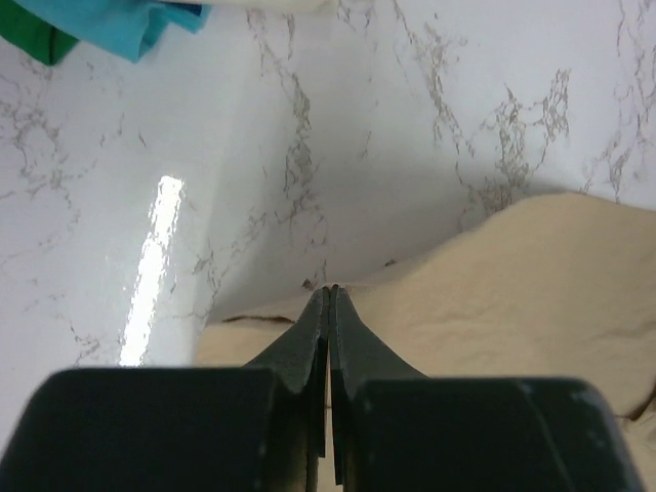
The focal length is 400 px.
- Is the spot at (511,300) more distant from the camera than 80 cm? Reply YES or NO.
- NO
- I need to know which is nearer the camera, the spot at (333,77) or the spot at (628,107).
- the spot at (333,77)
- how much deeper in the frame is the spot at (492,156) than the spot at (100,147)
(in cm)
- 6.3 cm
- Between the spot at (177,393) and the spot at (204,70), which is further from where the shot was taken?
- the spot at (204,70)
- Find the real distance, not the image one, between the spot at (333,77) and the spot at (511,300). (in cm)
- 21.9 cm
